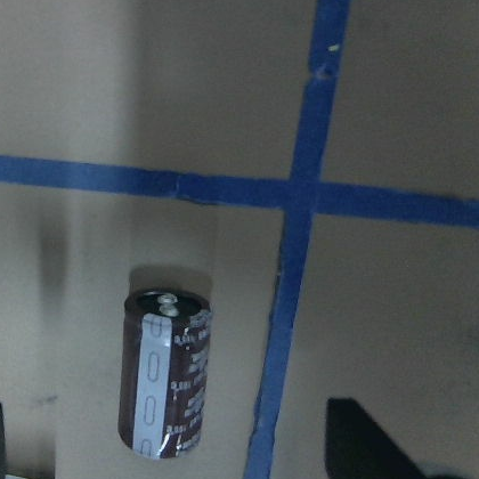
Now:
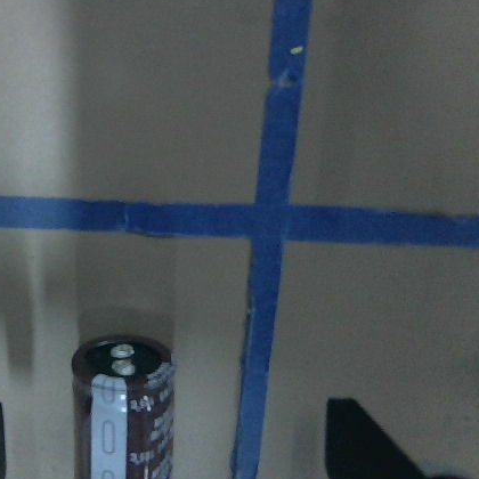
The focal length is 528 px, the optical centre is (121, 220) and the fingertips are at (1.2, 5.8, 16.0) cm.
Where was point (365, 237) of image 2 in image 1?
[386, 214]
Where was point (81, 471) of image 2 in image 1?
[128, 395]
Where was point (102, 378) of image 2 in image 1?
[151, 315]
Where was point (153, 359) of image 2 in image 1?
[194, 307]
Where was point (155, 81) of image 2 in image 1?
[208, 69]
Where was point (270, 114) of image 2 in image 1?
[307, 102]
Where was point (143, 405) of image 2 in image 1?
[185, 340]
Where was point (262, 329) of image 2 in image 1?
[289, 290]
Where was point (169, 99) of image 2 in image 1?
[219, 85]
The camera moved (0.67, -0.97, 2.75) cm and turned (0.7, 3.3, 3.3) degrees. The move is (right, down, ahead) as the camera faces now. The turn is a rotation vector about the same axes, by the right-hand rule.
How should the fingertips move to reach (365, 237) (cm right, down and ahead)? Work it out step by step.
Same point in image 1: (386, 214)
Lens distortion: small
Without the rotation = (386, 214) rotated by (-0.7, -3.3, -3.3) degrees = (348, 207)
Shift in y = 207 − 237 = -30 px
Pixels from centre = 207 − 220 = -13 px
Depth = (focal length × move down − pixels from centre × move ahead) / shift = (528 × (-0.97) − (-13) × 2.75) / (-30) = (-512.16 − (-35.75)) / (-30) = -476.41 / (-30) = 15.9 cm
Right of the camera = (x − centre x) × depth / focal length = (365 − 121) × 15.9 / 528 = 7.3 cm
Down from the camera = (y − centre y) × depth / focal length = (237 − 220) × 15.9 / 528 = 0.5 cm
Offset = (right, down, depth) − fingertips = (7.3, 0.5, 15.9) − (1.2, 5.8, 16.0) = (6.1, -5.3, -0.1) cm
Between the fingers? no
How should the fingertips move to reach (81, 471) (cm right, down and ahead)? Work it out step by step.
Same point in image 1: (128, 395)
Lens distortion: small
Without the rotation = (128, 395) rotated by (-0.7, -3.3, -3.3) degrees = (108, 402)
Shift in y = 402 − 471 = -69 px
Pixels from centre = 402 − 220 = 182 px
Depth = (focal length × move down − pixels from centre × move ahead) / shift = (528 × (-0.97) − 182 × 2.75) / (-69) = (-512.16 − 500.5) / (-69) = -1012.66 / (-69) = 14.7 cm
Right of the camera = (x − centre x) × depth / focal length = (81 − 121) × 14.7 / 528 = -1.1 cm
Down from the camera = (y − centre y) × depth / focal length = (471 − 220) × 14.7 / 528 = 7.0 cm
Offset = (right, down, depth) − fingertips = (-1.1, 7.0, 14.7) − (1.2, 5.8, 16.0) = (-2.3, 1.2, -1.3) cm
Between the fingers? maybe
